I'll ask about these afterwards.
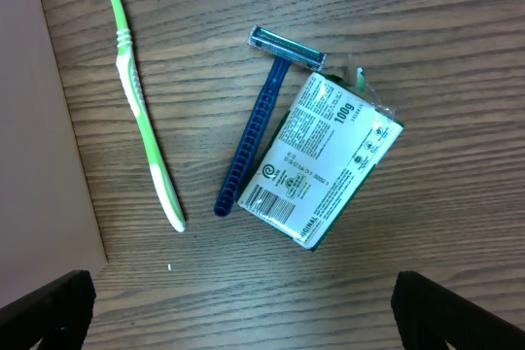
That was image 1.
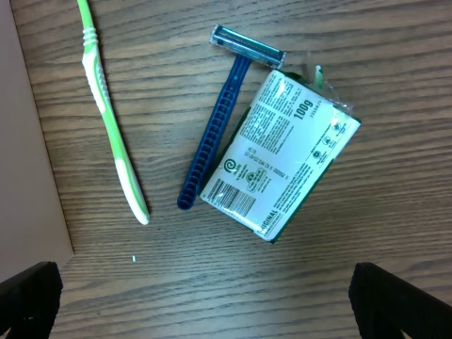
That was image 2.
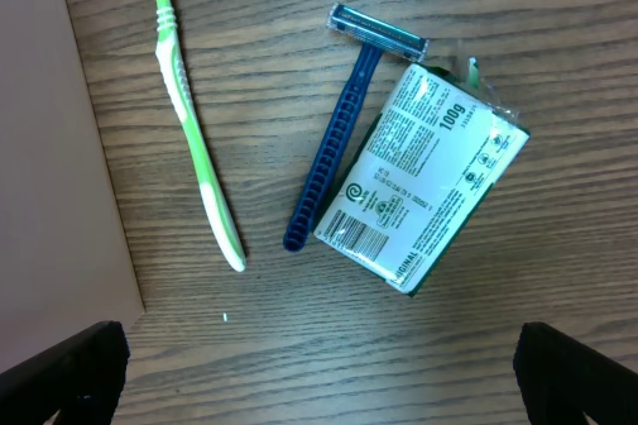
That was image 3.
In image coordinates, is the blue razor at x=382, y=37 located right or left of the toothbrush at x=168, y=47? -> right
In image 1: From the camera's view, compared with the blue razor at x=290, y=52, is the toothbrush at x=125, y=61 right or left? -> left
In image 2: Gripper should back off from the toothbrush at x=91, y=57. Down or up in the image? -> down
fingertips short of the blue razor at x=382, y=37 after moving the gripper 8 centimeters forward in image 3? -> yes
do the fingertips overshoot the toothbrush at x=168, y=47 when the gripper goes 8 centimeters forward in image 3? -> no
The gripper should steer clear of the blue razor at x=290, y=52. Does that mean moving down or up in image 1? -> down
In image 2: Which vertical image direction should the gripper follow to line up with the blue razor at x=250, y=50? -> up
